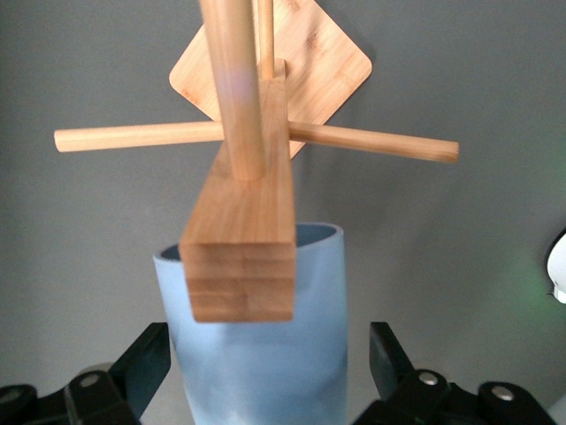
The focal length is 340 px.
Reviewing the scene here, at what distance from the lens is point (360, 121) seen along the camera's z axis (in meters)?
0.403

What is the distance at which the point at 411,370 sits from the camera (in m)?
0.113

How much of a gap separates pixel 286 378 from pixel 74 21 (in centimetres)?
40.5

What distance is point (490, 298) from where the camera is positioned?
21.54 inches

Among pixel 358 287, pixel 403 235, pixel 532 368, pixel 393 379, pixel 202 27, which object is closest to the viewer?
pixel 393 379

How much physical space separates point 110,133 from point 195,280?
0.361 feet

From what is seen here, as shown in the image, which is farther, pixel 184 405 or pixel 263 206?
pixel 184 405

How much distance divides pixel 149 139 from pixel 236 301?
114 millimetres

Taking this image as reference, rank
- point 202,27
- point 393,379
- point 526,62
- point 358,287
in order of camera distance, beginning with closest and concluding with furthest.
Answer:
point 393,379, point 202,27, point 526,62, point 358,287

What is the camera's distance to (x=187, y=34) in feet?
1.163

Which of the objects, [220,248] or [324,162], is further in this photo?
[324,162]

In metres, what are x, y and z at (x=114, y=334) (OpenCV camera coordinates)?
(-0.293, 0.206, 0.582)

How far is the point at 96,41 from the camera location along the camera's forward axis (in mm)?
357

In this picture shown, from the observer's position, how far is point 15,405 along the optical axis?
0.094 metres

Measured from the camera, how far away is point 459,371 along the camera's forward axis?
639mm

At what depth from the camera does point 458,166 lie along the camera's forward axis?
0.432 meters

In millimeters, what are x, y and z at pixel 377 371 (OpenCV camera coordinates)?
(37, 64, 138)

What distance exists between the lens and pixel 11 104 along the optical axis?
0.389 metres

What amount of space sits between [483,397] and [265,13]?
262 mm

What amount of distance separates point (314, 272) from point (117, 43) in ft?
1.202

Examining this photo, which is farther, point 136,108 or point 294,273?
point 136,108

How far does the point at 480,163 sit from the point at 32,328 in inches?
29.05

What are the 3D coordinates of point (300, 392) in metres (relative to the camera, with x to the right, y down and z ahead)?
(0.005, 0.063, 0.119)
